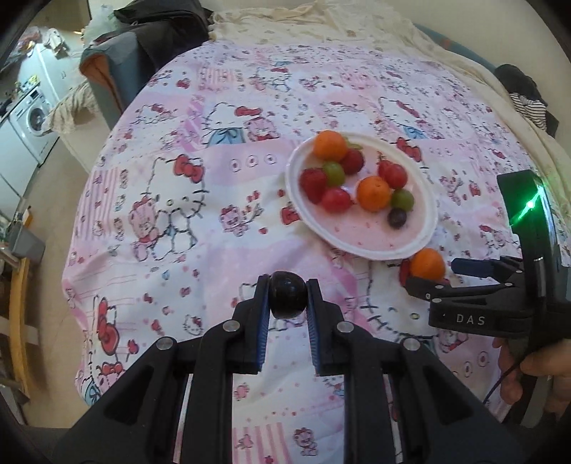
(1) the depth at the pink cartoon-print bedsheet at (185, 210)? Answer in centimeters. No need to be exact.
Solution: 23 centimeters
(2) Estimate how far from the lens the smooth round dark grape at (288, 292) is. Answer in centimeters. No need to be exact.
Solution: 10 centimeters
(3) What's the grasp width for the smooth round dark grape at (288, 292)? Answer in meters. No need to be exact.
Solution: 0.02 meters
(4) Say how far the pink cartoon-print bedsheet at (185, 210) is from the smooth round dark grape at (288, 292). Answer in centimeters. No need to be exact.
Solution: 17 centimeters
